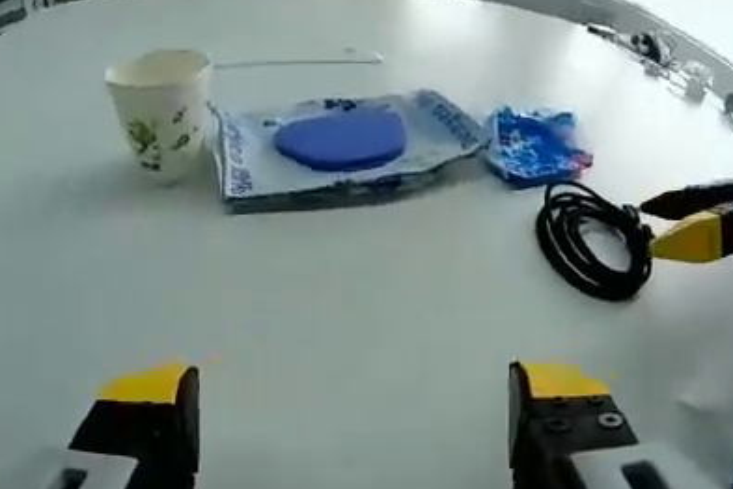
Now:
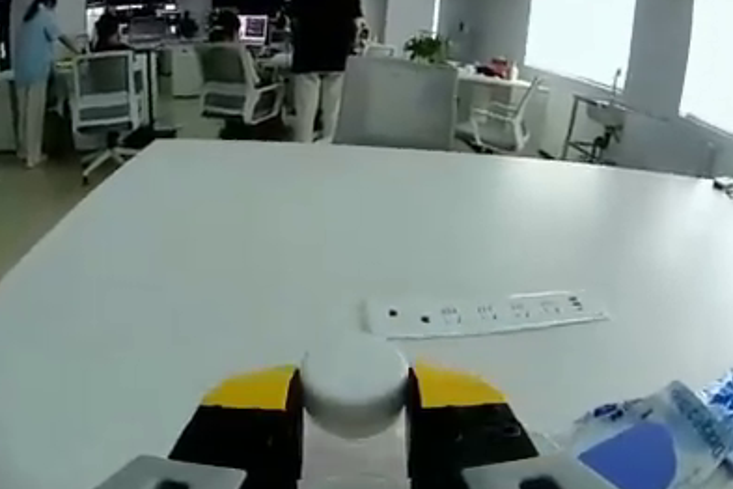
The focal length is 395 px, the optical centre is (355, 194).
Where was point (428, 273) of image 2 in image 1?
[219, 39]
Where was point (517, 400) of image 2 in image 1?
[256, 97]
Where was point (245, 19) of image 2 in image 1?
out of view
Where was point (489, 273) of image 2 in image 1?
[276, 37]
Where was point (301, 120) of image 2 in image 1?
out of view
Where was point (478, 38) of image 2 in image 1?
out of view
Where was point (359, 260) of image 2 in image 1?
[167, 38]
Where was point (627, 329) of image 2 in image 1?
[402, 70]
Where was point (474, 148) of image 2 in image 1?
hidden
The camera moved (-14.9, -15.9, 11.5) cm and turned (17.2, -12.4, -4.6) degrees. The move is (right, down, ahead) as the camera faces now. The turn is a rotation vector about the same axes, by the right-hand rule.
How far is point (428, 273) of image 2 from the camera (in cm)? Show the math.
Same point in image 1: (219, 39)
Lens distortion: too large to triangulate
Depth ≈ 46.0 cm
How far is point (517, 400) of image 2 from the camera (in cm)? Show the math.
Same point in image 1: (256, 97)
Lens distortion: too large to triangulate
Depth ≈ 28.5 cm
